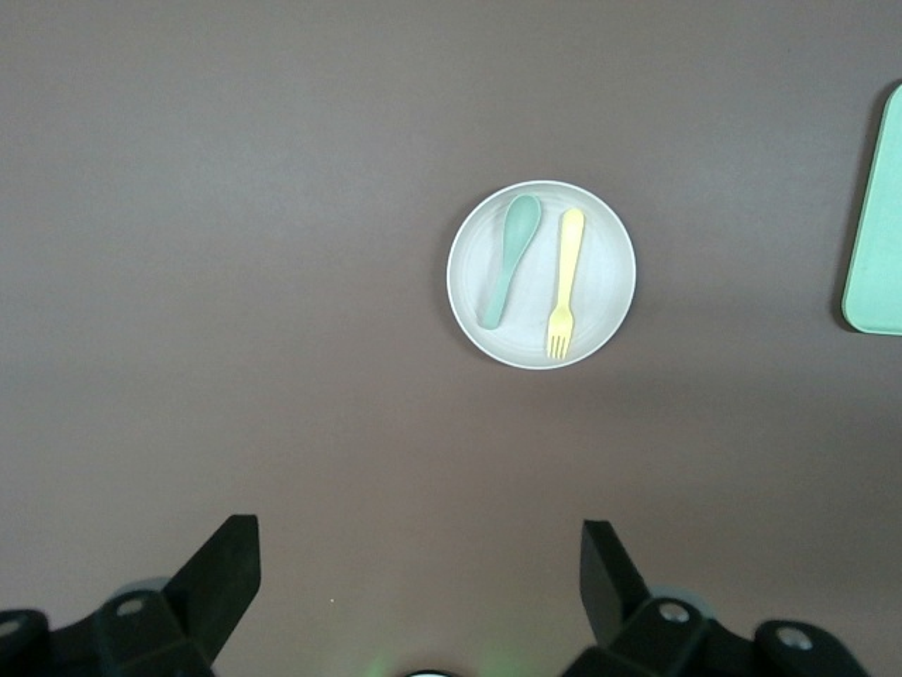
The straight-line distance between the plate near column 606, row 268 and the fork near column 574, row 219 is 2.6 inches.
The plate near column 606, row 268 is roughly 7.9 inches across.
The plate near column 606, row 268 has a depth from the camera of 23.4 inches.
